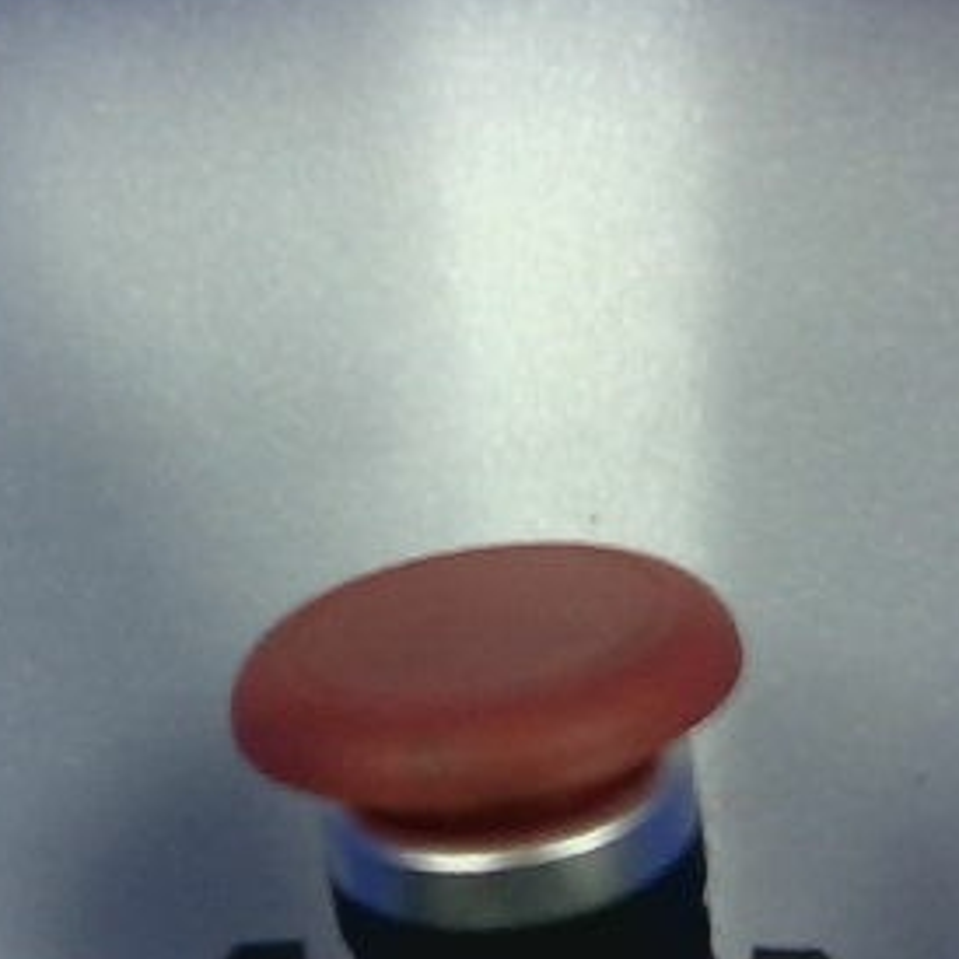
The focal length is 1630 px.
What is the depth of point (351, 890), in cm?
13.7
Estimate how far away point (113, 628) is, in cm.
16.4
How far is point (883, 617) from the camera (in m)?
0.165
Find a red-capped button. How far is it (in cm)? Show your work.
Position in the image: (495, 687)
Edges: (236, 687), (729, 687)
Apparent span = 729 − 236 = 493 px
Actual span ≈ 4.2 cm
Distance = focal length × actual span ÷ apparent span = 1630 × 4.2 ÷ 493 = 13.9 cm
